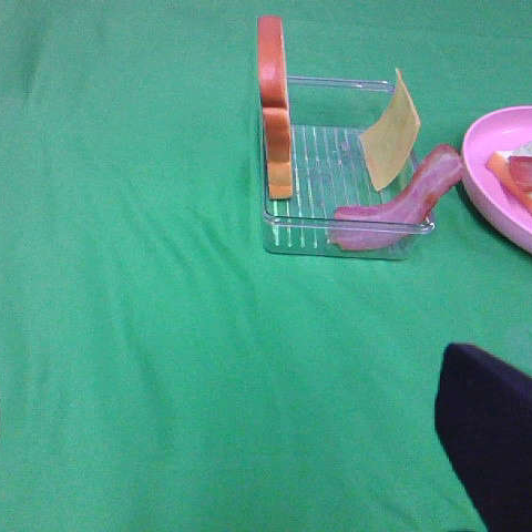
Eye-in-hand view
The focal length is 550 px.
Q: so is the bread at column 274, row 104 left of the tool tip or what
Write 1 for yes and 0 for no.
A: 0
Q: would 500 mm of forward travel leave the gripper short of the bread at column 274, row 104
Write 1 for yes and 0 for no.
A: 0
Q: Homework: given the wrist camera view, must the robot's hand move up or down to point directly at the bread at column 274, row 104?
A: up
